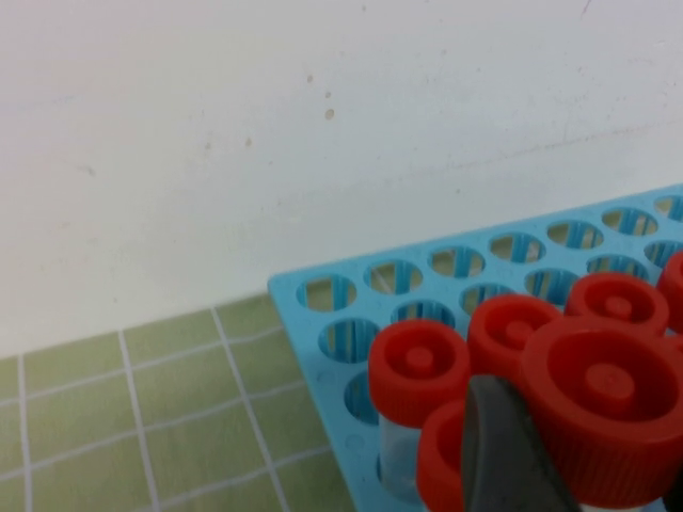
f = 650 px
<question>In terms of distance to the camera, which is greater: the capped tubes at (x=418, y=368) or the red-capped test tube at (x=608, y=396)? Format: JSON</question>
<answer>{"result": "capped tubes"}</answer>
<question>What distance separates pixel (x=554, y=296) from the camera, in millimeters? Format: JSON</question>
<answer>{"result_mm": 306}</answer>
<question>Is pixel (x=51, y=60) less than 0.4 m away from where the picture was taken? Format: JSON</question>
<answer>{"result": true}</answer>
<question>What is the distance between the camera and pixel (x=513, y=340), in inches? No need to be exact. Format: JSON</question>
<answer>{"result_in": 8}</answer>
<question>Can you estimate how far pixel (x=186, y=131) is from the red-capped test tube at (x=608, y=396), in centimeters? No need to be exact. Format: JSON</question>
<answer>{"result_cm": 24}</answer>
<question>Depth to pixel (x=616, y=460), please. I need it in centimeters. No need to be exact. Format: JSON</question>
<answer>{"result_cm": 10}</answer>
